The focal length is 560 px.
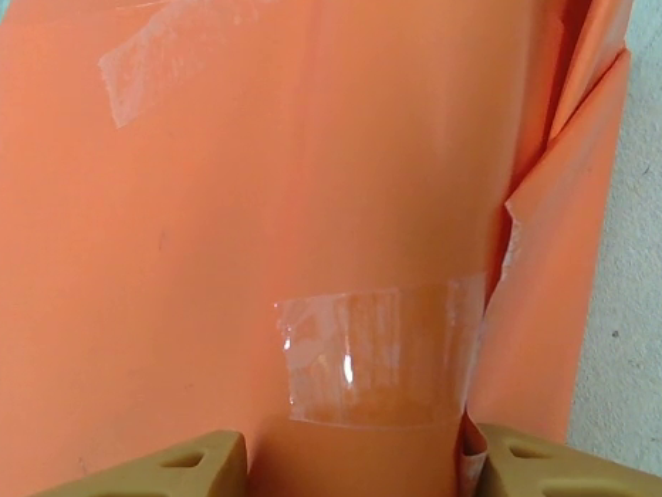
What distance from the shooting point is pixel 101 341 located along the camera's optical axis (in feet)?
0.381

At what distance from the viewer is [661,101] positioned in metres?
0.128

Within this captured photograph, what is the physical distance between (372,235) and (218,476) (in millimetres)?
39

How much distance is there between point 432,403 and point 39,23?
0.139 metres

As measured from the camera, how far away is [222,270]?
0.099 metres

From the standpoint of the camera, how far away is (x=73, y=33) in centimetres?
13.5

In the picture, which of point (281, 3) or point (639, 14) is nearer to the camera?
point (281, 3)

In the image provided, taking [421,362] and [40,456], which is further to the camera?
[40,456]

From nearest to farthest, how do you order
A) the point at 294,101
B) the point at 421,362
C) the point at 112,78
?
the point at 421,362 → the point at 294,101 → the point at 112,78

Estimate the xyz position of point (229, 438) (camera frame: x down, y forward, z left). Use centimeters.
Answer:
(3.0, 8.7, 1.6)

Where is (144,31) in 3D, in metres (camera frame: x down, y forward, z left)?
(-0.046, 0.119, 0.040)

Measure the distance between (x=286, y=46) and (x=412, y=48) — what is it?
0.098ft

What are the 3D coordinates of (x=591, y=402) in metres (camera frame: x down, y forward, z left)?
(0.036, 0.128, -0.062)

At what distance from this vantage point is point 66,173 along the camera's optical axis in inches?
5.07

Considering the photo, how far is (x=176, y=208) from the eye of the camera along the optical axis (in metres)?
0.108

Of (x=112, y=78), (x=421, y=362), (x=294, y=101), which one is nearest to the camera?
(x=421, y=362)

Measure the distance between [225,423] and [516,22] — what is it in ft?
0.251

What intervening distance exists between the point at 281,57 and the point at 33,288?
0.270ft

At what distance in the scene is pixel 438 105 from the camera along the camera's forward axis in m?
0.072

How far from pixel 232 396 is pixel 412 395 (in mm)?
35

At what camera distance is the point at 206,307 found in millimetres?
100

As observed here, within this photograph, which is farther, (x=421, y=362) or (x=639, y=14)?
(x=639, y=14)

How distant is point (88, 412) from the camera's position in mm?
116
